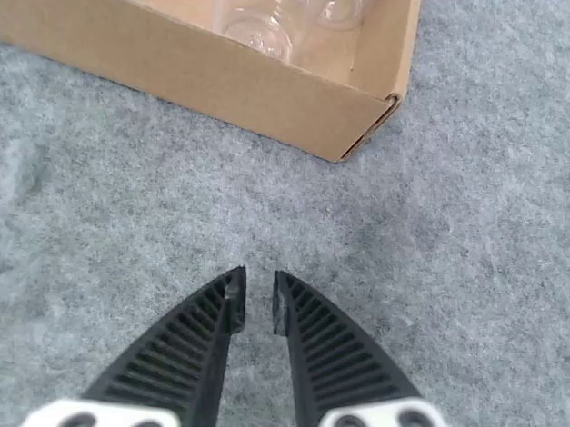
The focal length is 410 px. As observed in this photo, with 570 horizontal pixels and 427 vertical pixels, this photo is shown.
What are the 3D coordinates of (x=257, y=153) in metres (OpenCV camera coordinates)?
(-0.012, -0.027, 0.183)

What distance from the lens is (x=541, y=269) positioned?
0.659 ft

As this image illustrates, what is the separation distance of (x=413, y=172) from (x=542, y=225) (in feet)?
0.246

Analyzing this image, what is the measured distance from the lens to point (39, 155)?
160 millimetres

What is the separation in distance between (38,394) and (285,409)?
0.085 metres

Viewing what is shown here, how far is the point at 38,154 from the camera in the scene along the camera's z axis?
160 mm

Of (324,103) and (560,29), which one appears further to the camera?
(560,29)

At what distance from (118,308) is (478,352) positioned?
15.1cm

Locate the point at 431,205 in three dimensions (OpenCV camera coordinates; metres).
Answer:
(0.070, -0.004, 0.196)

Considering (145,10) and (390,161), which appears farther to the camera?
(390,161)

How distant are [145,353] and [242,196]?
0.304ft

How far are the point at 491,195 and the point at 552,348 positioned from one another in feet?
0.251

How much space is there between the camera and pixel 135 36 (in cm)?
14.5

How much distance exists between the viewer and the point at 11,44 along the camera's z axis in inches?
6.64

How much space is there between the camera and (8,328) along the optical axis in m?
0.142

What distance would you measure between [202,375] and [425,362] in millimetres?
118

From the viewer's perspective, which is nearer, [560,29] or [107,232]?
[107,232]

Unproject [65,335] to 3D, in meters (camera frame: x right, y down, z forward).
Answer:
(-0.077, 0.043, 0.145)

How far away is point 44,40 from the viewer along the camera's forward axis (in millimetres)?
159

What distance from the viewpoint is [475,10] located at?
243 millimetres

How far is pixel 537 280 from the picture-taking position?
19.9cm
